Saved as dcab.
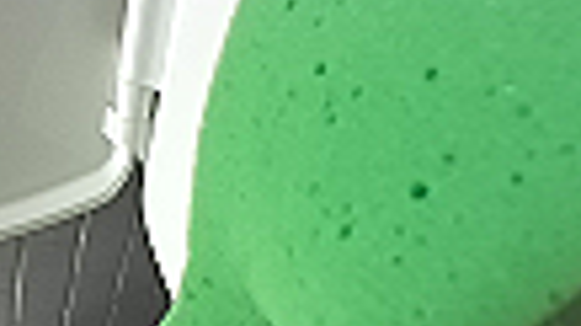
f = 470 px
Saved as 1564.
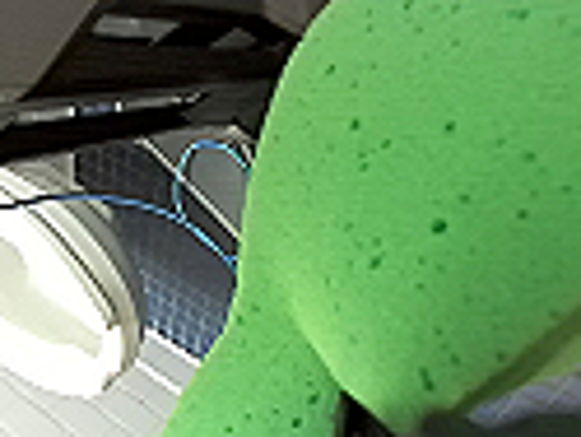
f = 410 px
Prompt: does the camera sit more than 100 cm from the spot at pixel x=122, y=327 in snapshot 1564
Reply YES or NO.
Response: NO

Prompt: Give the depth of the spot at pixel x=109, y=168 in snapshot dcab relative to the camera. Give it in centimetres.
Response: 30.3 cm

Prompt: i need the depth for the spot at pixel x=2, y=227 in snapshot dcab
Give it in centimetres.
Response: 28.2 cm

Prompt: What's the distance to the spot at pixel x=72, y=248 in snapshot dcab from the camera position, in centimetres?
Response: 69.4 cm

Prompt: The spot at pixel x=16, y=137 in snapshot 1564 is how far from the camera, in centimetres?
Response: 23.3 cm

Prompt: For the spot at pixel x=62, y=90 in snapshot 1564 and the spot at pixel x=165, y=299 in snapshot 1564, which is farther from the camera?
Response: The spot at pixel x=165, y=299 in snapshot 1564

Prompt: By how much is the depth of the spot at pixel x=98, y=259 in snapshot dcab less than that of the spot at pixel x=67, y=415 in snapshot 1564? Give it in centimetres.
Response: 34.9 cm

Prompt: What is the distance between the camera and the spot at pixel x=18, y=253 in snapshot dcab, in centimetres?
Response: 64.4 cm

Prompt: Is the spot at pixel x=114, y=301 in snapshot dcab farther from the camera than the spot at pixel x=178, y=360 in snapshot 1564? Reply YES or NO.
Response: NO

